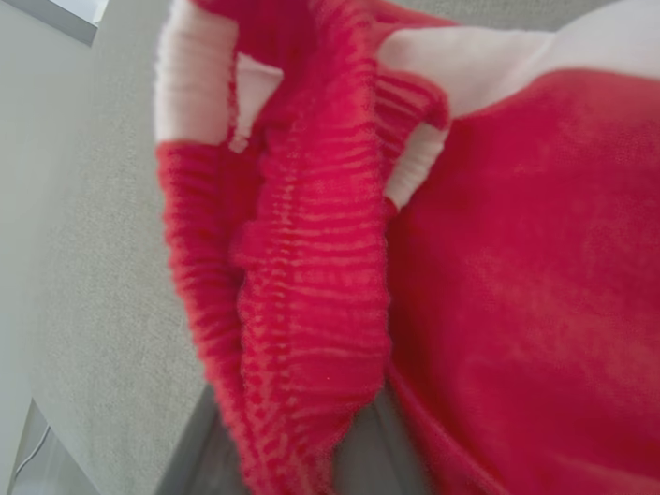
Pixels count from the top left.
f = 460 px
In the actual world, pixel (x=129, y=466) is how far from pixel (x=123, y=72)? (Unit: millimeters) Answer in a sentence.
The distance of pixel (x=129, y=466) from pixel (x=123, y=72) is about 341 mm.

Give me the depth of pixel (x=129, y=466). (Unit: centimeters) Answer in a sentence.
Relative to the camera, pixel (x=129, y=466) sits at a depth of 28.0 cm.

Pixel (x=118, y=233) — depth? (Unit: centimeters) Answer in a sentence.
In this image, the depth of pixel (x=118, y=233) is roughly 35.0 cm.

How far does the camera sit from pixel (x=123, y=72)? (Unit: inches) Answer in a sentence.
Pixel (x=123, y=72) has a depth from the camera of 16.8 in.

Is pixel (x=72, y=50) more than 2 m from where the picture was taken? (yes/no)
no

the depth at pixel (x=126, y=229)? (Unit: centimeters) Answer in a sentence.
The distance between the lens and pixel (x=126, y=229) is 33.6 cm.

